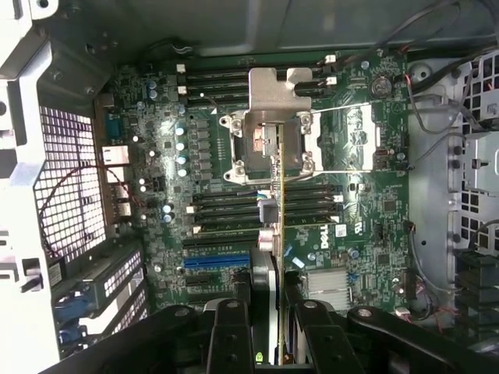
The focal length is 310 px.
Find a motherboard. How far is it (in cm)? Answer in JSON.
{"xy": [198, 171], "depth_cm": 31.6}
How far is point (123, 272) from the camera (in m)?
0.269
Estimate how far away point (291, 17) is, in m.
0.233
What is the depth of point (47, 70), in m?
0.177
